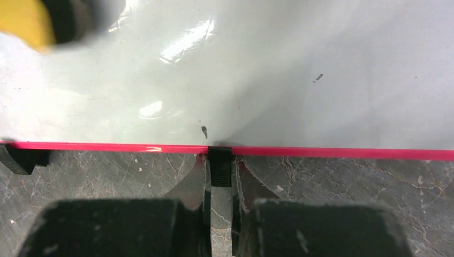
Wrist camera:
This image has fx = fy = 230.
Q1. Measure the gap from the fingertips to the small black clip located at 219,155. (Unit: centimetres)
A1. 2.2 cm

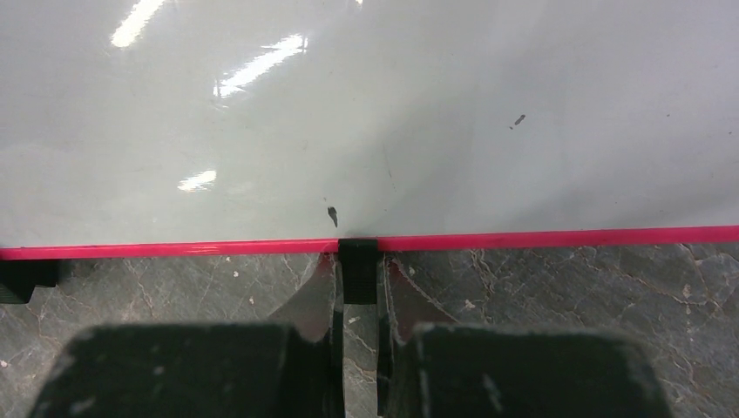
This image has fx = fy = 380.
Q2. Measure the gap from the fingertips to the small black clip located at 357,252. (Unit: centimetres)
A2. 1.9 cm

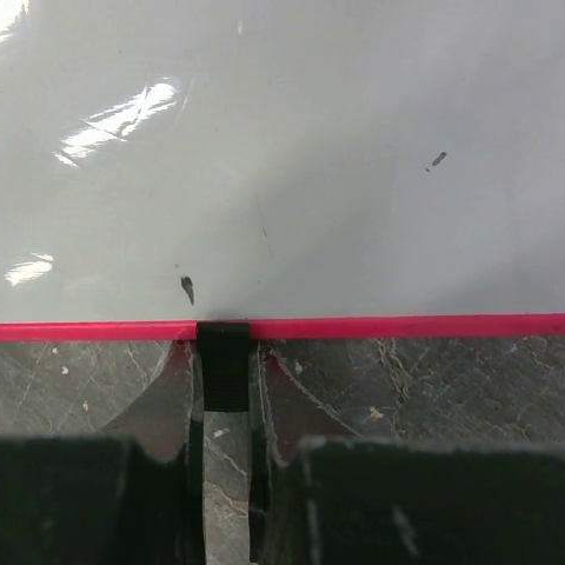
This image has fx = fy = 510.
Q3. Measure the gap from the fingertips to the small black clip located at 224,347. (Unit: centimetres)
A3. 2.3 cm

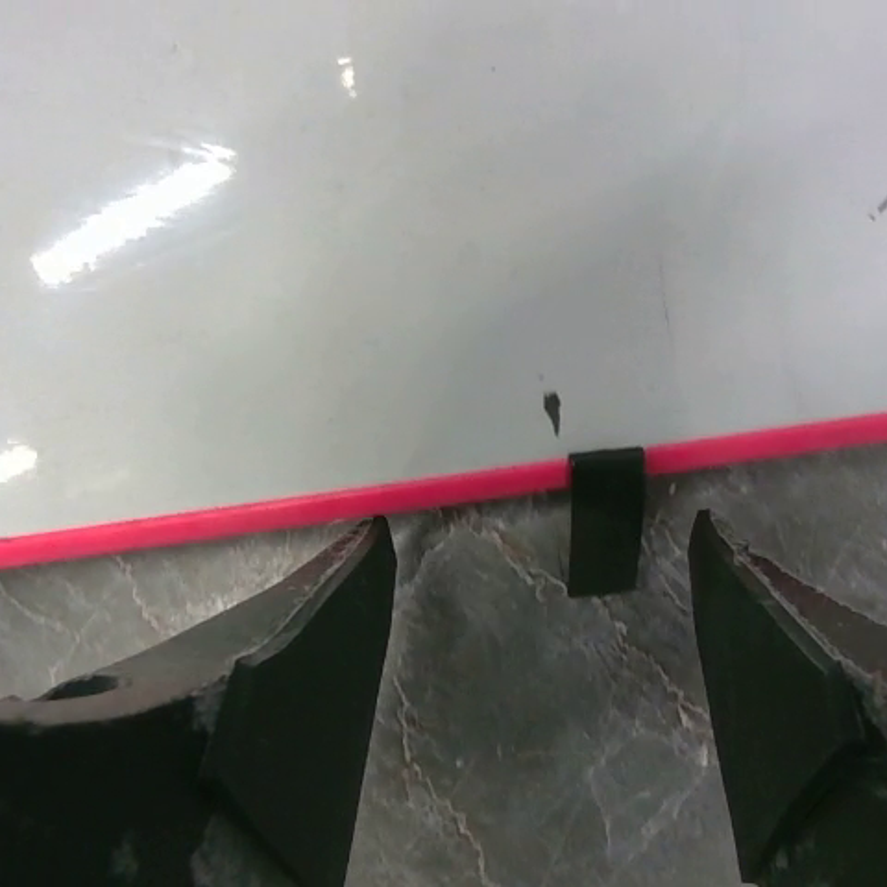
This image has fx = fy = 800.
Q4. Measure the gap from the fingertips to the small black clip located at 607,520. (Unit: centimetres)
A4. 1.4 cm

